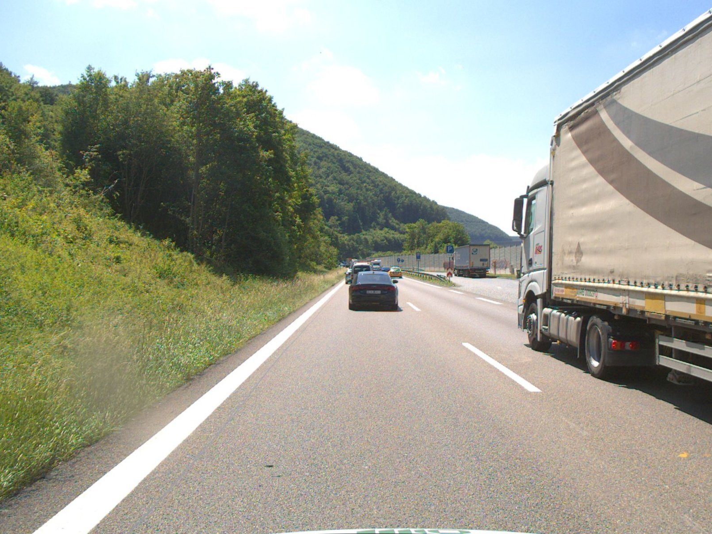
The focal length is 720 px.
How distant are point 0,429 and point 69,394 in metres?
1.61

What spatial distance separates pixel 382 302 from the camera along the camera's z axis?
85.3ft

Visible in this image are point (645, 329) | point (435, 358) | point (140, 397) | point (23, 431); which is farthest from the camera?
point (435, 358)

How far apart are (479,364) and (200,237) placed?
36201mm

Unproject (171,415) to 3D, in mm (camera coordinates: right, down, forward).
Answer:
(-1911, 1460, 7491)

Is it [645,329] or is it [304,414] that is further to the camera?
[645,329]

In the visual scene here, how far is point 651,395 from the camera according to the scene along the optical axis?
8.87 meters

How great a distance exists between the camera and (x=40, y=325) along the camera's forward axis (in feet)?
42.8

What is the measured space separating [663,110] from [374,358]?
628cm

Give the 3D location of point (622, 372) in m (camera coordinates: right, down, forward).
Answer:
(3.63, 1.37, 9.71)

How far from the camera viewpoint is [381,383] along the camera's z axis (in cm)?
953

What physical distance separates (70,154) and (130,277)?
89.0 ft

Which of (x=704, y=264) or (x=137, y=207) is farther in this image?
(x=137, y=207)

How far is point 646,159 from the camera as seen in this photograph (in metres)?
8.75

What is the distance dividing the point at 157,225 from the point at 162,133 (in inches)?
234

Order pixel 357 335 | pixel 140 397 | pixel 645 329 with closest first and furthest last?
pixel 140 397 < pixel 645 329 < pixel 357 335

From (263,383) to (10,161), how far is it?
3506cm

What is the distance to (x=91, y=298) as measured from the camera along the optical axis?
1671 centimetres

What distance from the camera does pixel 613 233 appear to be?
9790mm

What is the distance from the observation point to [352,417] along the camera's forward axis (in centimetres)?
751

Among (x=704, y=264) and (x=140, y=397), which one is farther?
(x=140, y=397)

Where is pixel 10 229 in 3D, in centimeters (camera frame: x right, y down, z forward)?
(-971, -101, 2045)

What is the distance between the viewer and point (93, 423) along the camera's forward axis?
21.3 ft
